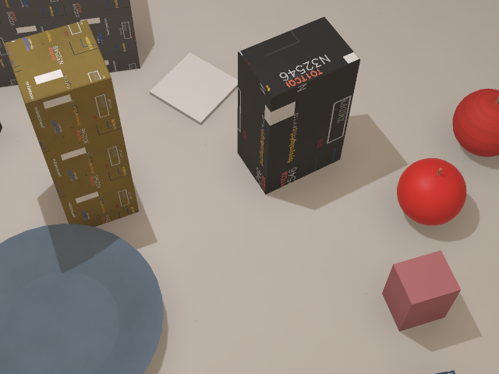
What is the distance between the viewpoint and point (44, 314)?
739 mm

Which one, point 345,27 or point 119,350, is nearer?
point 119,350

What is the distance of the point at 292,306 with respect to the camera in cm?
75.1

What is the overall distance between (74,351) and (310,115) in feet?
1.034

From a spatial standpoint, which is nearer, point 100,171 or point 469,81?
point 100,171

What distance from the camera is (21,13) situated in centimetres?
80.5

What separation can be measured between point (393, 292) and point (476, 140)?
7.82 inches

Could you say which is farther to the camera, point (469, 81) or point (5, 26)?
point (469, 81)

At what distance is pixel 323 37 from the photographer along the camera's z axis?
2.364 ft

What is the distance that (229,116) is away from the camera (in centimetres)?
87.5

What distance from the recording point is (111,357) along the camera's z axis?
2.346ft

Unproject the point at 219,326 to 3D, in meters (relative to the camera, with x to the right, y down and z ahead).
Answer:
(-0.029, 0.134, 0.739)

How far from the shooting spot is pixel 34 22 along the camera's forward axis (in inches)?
32.25

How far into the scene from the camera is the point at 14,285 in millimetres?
752

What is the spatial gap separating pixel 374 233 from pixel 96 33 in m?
0.373

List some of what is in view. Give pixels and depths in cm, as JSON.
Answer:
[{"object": "tile", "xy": [195, 88], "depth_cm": 88.9}, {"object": "block", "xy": [420, 290], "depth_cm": 69.3}]

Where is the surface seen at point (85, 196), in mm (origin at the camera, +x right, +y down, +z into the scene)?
(-159, 9, 744)

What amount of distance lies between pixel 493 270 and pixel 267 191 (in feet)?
0.801
